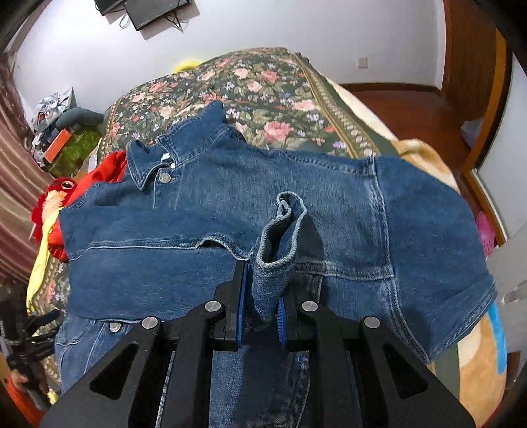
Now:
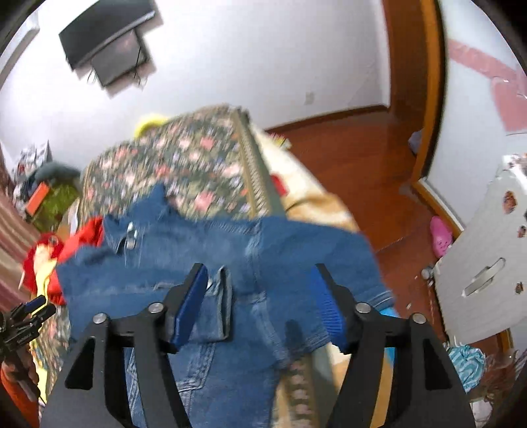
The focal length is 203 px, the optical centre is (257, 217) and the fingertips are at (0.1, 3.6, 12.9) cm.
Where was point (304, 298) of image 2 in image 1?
[438, 276]
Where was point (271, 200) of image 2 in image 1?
[375, 141]
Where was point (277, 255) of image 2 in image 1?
[405, 211]
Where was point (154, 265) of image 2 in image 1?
[201, 207]
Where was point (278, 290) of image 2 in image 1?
[409, 263]
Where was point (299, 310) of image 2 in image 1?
[435, 293]
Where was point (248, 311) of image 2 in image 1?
[371, 292]
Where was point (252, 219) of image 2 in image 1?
[356, 159]
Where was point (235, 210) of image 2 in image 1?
[327, 145]
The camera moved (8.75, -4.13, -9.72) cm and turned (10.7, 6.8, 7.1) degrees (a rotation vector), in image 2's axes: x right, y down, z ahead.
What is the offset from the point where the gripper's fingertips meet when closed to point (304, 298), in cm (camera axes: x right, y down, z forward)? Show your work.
Same point in image 1: (438, 276)
Lens distortion: too large to triangulate
Depth by eye ~ 21.7 cm
Right of the camera ~ 5.5 cm
Down from the camera ~ 9.3 cm
Offset = (right, down, depth) - fingertips = (5.5, 9.3, 21.7) - (0.1, 3.6, 12.9) = (5.4, 5.7, 8.8) cm
Between the fingers? no
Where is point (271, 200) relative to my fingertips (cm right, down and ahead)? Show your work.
Same point in image 1: (375, 141)
Lens distortion: too large to triangulate
Depth by eye ~ 34.1 cm
Right of the camera ~ 2.4 cm
Down from the camera ~ -3.0 cm
Offset = (right, down, depth) - fingertips = (2.4, -3.0, 34.1) - (0.1, 3.6, 12.9) = (2.3, -6.6, 21.2) cm
Between the fingers? no
